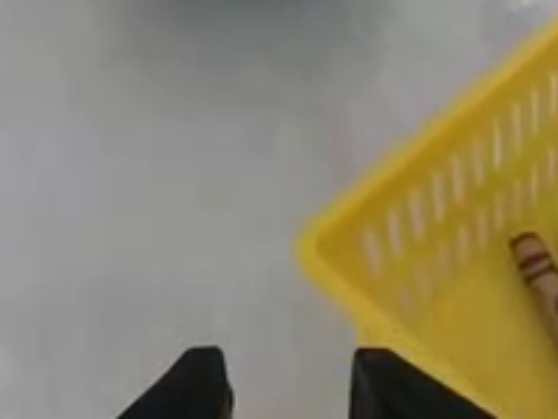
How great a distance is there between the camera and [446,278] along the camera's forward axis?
0.238 meters

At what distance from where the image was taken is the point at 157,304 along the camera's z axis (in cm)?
25.2

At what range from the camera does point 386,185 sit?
20.2 cm

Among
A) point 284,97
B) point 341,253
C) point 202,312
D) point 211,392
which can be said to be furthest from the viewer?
point 284,97

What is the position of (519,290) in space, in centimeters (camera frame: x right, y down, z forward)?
(6.2, 2.1, 24.3)

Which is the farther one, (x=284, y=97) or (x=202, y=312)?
(x=284, y=97)

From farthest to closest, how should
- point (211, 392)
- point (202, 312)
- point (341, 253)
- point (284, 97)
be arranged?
point (284, 97)
point (202, 312)
point (341, 253)
point (211, 392)

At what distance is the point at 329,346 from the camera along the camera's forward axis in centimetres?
24.1

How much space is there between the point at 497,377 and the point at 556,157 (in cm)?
6.2

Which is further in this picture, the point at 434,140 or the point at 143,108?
the point at 143,108

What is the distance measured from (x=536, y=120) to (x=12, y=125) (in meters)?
0.164

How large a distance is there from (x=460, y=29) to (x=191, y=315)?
134mm

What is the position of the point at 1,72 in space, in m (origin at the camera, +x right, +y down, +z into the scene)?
(-0.096, -0.047, 0.311)

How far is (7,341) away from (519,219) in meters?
0.143

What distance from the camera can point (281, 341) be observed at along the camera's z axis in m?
0.243

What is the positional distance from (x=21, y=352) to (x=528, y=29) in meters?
0.189

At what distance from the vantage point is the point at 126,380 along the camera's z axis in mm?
238

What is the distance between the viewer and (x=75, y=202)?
27.6cm

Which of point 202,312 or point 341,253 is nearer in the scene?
point 341,253

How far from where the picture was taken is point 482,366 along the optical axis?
0.757ft

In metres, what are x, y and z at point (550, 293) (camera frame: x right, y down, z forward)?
(0.067, 0.021, 0.234)

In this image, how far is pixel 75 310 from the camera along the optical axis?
0.252m

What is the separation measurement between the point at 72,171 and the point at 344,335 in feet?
0.333
